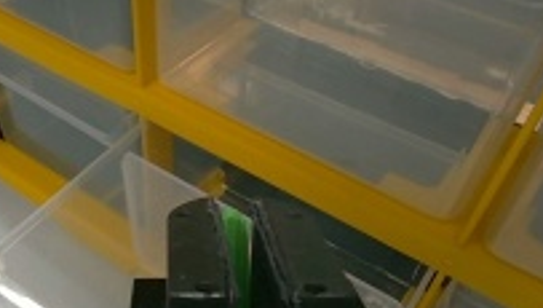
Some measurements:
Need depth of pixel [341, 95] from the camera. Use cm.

17.4 cm

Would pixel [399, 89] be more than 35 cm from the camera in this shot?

no

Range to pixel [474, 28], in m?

0.142 m

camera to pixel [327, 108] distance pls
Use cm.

18.0 cm

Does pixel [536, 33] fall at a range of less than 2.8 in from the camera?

no

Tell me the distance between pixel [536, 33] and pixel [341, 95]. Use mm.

53 mm

